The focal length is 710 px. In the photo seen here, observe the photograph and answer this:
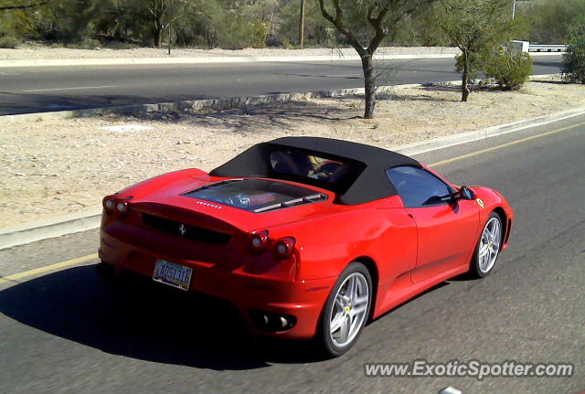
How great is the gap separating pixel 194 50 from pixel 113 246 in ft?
124

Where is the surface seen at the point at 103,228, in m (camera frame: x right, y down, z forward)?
(-1.42, 0.24, 5.35)

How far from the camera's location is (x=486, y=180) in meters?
11.9

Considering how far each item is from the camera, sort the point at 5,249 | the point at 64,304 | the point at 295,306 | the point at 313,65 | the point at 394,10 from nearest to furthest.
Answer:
the point at 295,306 < the point at 64,304 < the point at 5,249 < the point at 394,10 < the point at 313,65

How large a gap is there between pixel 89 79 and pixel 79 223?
701 inches

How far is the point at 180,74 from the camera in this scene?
2816 centimetres

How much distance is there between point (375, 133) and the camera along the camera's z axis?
53.8ft

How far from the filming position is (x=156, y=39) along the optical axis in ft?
140

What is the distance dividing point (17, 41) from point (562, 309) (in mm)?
36755

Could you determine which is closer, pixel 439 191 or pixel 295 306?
pixel 295 306

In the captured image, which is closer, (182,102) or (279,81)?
(182,102)

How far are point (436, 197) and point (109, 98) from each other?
49.7ft

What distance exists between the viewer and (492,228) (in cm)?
700

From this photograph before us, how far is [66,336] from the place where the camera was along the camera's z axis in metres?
5.07

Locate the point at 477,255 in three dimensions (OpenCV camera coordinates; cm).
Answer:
(175, 55, 673)

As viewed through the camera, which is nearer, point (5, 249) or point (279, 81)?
point (5, 249)

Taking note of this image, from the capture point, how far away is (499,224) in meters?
7.09

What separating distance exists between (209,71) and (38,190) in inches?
852

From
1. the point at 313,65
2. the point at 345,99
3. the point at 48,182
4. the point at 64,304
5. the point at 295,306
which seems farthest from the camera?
the point at 313,65

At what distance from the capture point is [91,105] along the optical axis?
1791 centimetres

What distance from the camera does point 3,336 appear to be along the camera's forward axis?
16.5ft

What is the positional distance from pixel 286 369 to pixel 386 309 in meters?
1.06

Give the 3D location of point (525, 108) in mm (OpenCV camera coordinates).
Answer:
(7623, -2905, 23266)
